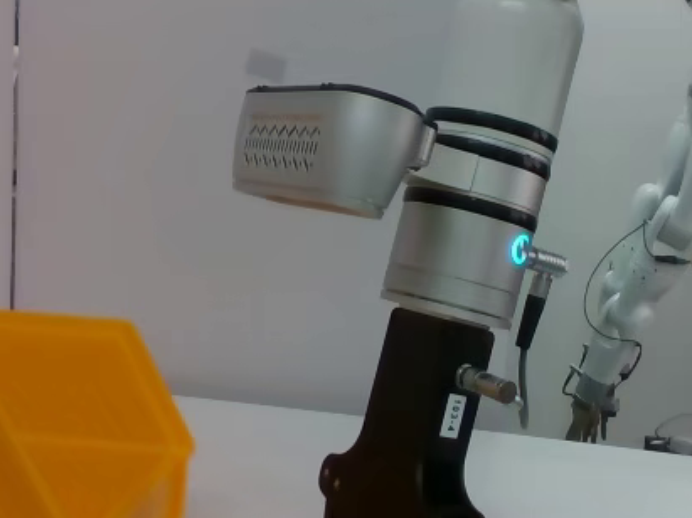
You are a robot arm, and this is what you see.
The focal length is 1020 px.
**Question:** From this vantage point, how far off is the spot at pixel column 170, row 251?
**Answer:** 82.9 centimeters or so.

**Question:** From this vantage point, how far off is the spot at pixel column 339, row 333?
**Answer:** 81.4 centimeters or so.

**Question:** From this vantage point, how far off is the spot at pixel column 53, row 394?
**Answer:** 51.5 centimeters or so.

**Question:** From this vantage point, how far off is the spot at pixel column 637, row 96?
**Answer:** 269.0 centimeters or so.

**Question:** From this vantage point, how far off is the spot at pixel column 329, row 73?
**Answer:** 79.1 centimeters or so.

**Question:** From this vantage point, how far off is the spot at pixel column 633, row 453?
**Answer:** 73.4 centimeters or so.

